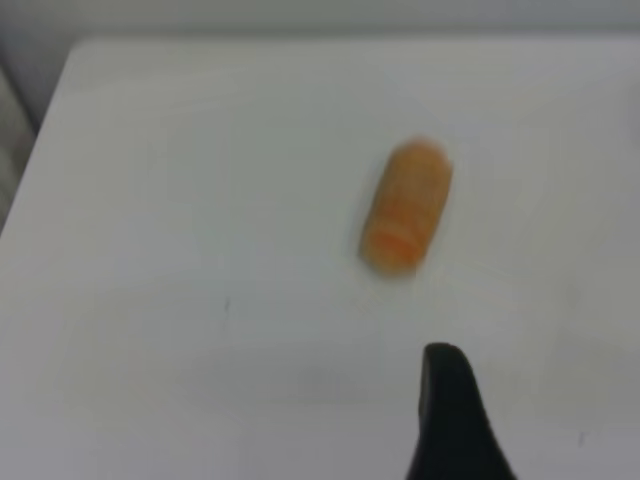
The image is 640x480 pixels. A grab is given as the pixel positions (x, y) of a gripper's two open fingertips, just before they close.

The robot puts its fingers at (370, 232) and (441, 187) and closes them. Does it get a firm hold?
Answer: No

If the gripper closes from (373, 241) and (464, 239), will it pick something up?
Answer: No

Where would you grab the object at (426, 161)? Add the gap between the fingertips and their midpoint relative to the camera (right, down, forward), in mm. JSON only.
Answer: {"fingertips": [[362, 202], [450, 226]], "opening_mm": 84, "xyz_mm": [73, -31, 567]}

